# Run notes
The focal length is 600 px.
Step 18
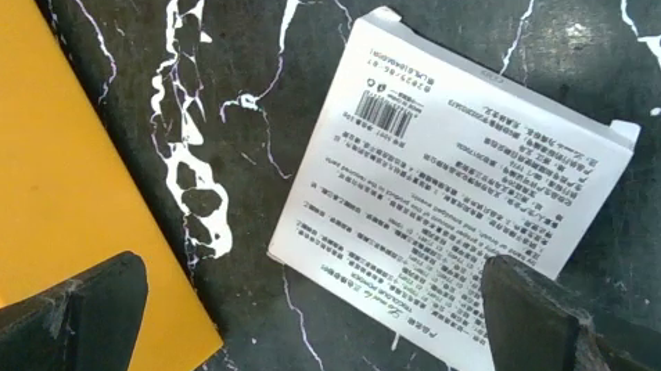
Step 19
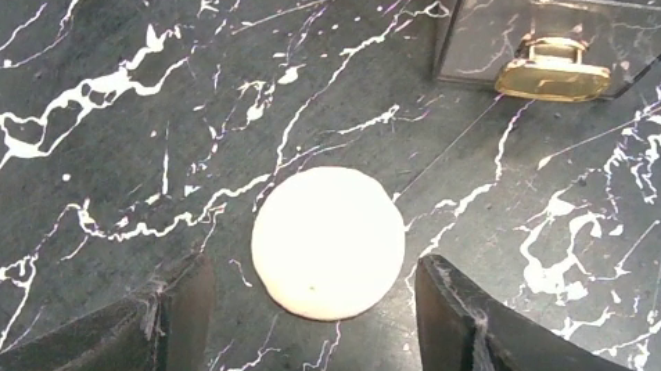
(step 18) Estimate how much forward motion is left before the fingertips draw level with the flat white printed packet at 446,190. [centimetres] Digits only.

2.2

